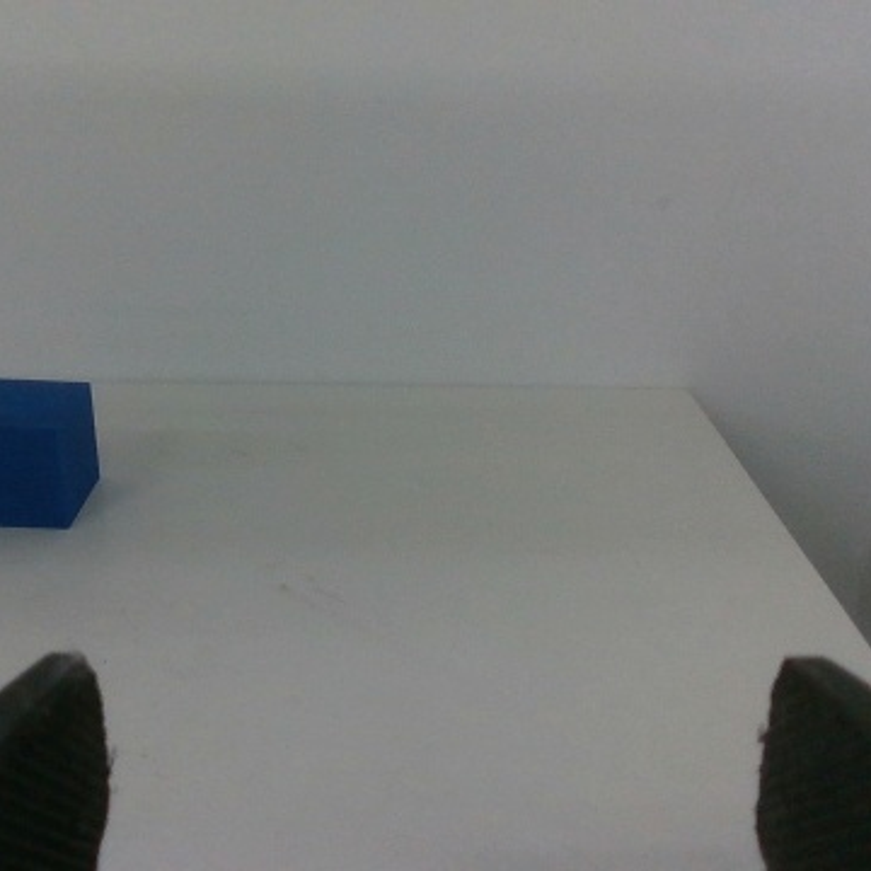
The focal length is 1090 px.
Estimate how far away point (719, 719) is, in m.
0.385
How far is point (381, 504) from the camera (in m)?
0.526
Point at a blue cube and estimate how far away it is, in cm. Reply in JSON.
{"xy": [20, 434], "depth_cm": 47.6}
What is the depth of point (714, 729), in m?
0.379
